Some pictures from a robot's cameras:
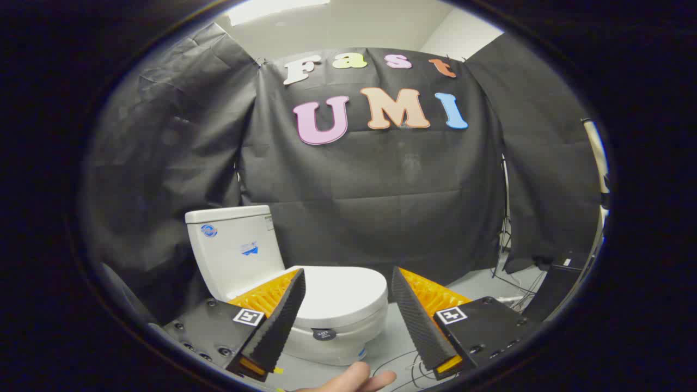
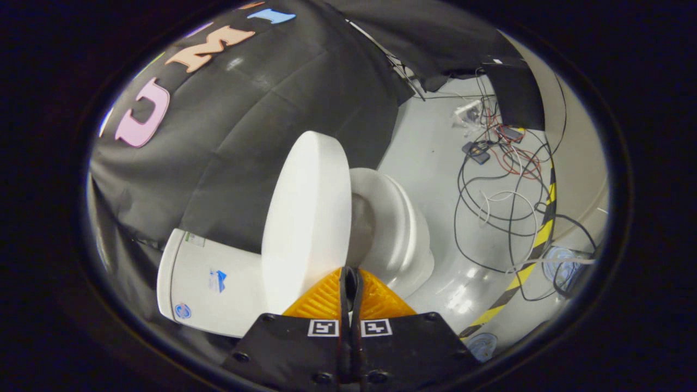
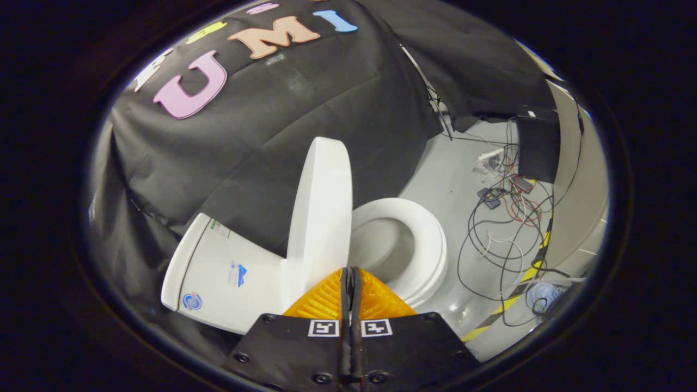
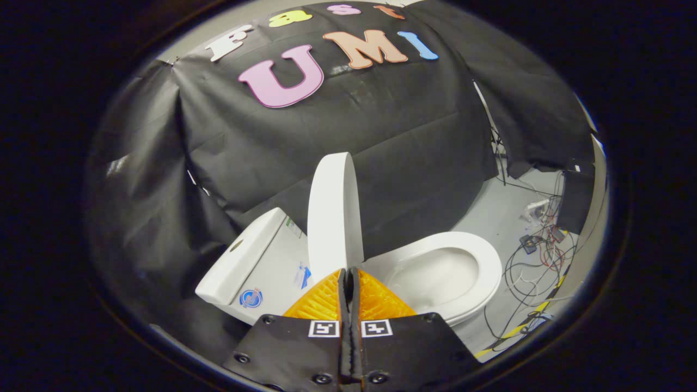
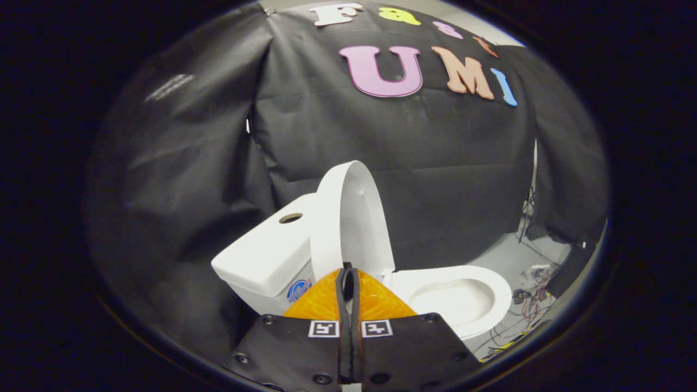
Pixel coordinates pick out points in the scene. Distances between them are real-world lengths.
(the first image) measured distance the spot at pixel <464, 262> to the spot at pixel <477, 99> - 1.19 metres
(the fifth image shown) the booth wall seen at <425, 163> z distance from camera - 0.60 metres
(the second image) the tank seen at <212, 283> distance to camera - 0.27 metres
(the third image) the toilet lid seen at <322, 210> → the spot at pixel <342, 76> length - 0.73 metres
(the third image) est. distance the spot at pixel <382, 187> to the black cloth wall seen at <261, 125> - 0.62 metres
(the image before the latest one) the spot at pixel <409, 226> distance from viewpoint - 0.78 metres
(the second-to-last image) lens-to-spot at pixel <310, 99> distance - 0.55 metres
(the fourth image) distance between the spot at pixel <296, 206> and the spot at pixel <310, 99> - 0.47 metres
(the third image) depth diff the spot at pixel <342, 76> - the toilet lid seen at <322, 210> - 0.41 metres
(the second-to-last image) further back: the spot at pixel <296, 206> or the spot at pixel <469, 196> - The spot at pixel <469, 196>
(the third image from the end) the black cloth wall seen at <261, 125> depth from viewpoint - 0.51 metres
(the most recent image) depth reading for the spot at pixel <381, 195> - 0.64 metres
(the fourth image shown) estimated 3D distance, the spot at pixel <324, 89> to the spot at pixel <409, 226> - 0.76 metres
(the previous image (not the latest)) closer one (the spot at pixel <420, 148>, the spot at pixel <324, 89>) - The spot at pixel <324, 89>
